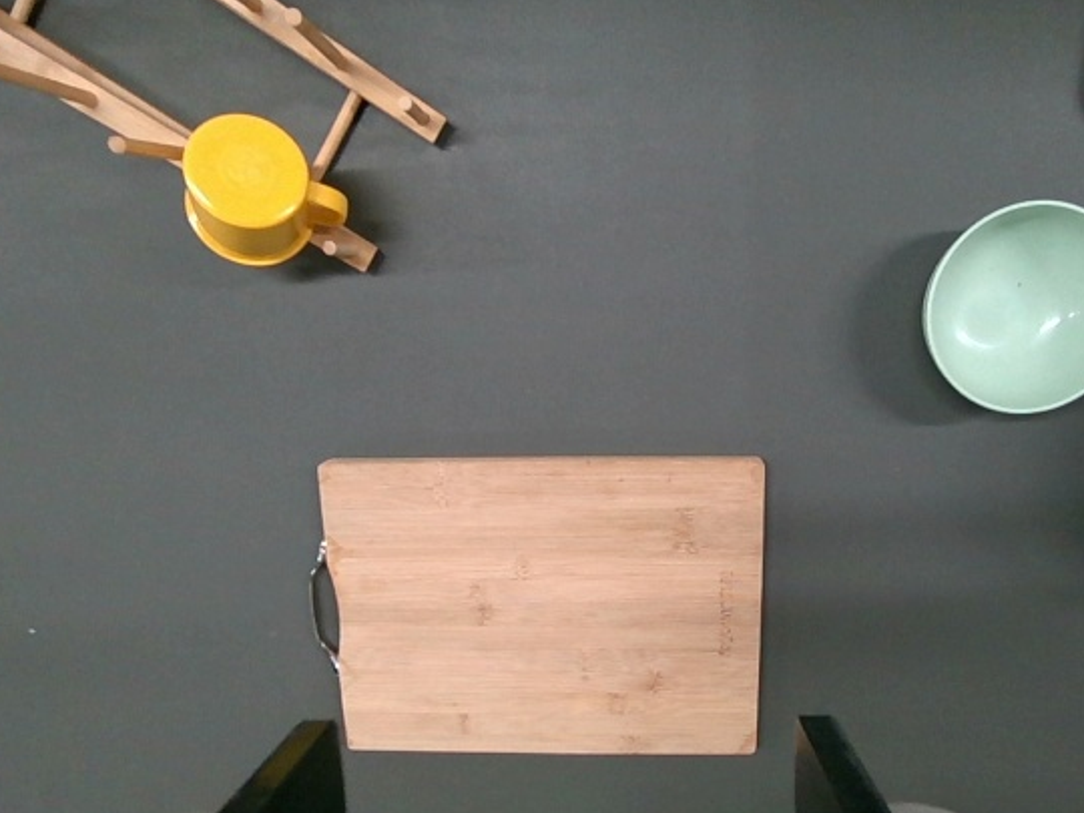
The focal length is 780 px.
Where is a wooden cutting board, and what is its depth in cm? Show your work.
Location: (536, 605)
Edge pixels: (338, 606), (759, 606)
Size in the image = 759 - 338 = 421 px
Physical size ≈ 32.8 cm
Depth = focal length · physical size / size in the image = 780 · 32.8 / 421 = 60.8 cm
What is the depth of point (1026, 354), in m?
0.546
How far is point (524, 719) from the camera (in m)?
0.623
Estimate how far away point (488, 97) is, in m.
0.536
